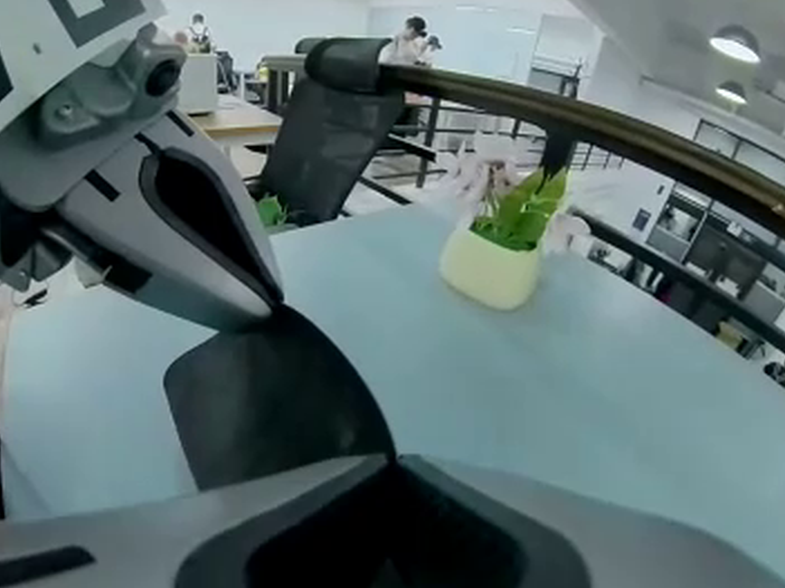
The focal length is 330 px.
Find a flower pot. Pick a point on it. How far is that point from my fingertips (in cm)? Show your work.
Where the fingertips would meet: pixel (374, 448), depth ≈ 10.7 cm
Flower pot: pixel (497, 276), depth ≈ 37.7 cm
Ahead = object depth - fingertip depth = 37.7 - 10.7 = 27.0 cm
Right of the fingertips ≈ 12.5 cm
Down from the fingertips ≈ -7.0 cm
Total distance = √(ahead² + right² + down²) = √(27.0² + 12.5² + (-7.0)²) = 30.6 cm
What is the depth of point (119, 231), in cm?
9.3
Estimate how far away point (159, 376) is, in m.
0.251
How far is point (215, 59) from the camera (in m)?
1.106
